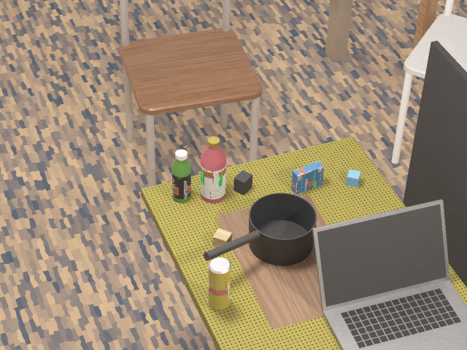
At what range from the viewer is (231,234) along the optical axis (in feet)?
9.020

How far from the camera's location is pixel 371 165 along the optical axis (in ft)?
9.856

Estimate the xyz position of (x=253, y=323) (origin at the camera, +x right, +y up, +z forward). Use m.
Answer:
(0.047, -0.352, 2.568)

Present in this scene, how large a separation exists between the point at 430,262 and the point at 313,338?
0.355 m

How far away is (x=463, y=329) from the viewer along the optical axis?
8.379ft

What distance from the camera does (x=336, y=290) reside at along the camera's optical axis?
2.584m

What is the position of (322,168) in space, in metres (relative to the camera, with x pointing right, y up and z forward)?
(0.239, 0.017, 2.899)

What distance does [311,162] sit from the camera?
300.9 cm

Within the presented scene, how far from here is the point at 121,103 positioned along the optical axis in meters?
4.436

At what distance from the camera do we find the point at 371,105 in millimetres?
4468

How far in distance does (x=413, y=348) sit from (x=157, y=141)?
6.471 ft

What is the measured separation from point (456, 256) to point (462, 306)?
0.555m

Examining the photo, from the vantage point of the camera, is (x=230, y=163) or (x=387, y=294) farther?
(x=230, y=163)

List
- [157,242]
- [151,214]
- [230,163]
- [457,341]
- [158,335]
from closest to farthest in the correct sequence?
[457,341] → [151,214] → [158,335] → [157,242] → [230,163]

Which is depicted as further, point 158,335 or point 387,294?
point 158,335

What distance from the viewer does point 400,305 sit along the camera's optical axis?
8.544 feet

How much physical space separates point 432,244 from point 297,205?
362 millimetres
